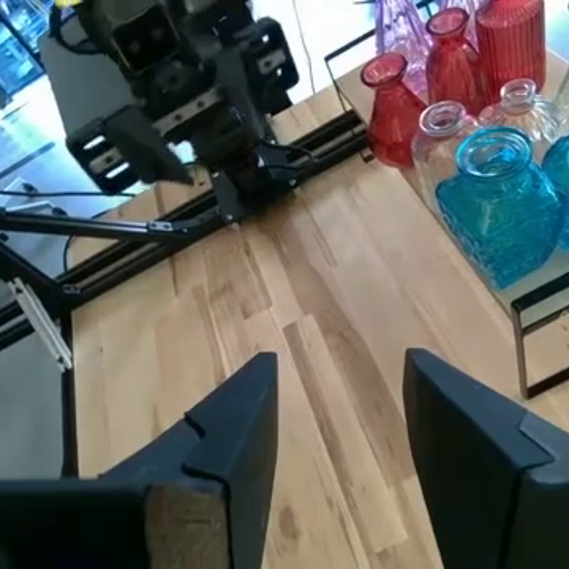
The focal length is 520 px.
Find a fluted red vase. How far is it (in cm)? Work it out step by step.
Position in the image: (501, 30)
Edge pixels: (479, 52), (544, 52)
Apparent size = 544 - 479 = 65 px
Real size ≈ 6.0 cm
Distance from the camera = focal length × real size / apparent size = 520 × 6.0 / 65 = 48.0 cm
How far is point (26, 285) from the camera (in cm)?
75.9
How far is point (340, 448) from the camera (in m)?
0.546
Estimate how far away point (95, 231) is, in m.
0.731
